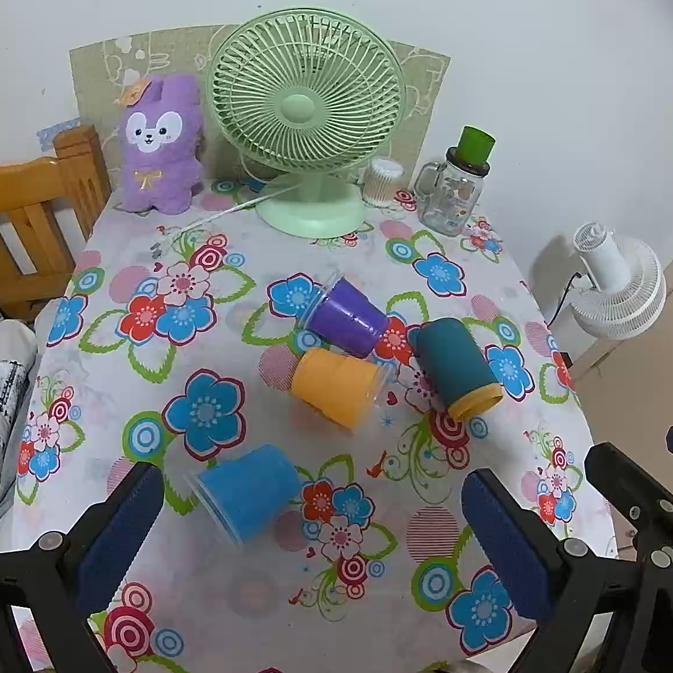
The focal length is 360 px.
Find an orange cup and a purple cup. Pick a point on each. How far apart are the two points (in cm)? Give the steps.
Orange cup: at (341, 386), depth ≈ 31.3 cm
Purple cup: at (341, 314), depth ≈ 36.1 cm
Offset across the image ≈ 6.9 cm
Depth offset = 36.1 - 31.3 = 4.8 cm
Total distance = √(offset across the image² + depth offset²) = √(6.9² + 4.8²) = 8.4 cm
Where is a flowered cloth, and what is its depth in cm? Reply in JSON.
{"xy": [175, 354], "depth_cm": 37.8}
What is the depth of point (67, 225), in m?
0.572
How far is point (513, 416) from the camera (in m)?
0.385
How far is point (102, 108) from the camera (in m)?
0.401
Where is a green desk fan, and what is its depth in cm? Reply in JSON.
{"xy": [305, 90], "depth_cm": 27.9}
